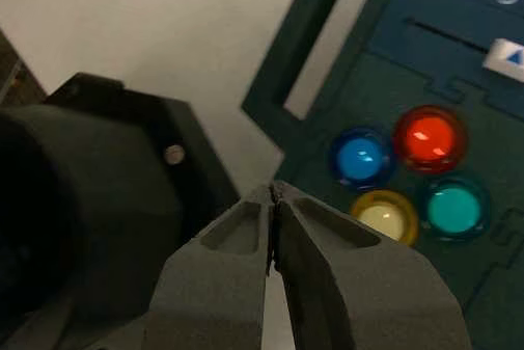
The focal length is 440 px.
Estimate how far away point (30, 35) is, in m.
0.44
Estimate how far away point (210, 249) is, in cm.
8.7
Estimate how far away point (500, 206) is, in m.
0.20
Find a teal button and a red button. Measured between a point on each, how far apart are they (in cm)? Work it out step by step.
Teal button: pixel (454, 206), depth: about 19.8 cm
Red button: pixel (431, 135), depth: about 20.4 cm
Gap across the image: about 3.3 cm
Depth gap = 20.4 - 19.8 = 0.6 cm
Straight-line distance = sqrt(gap across the image^2 + depth gap^2) = sqrt(3.3^2 + 0.6^2) = 3.4 cm
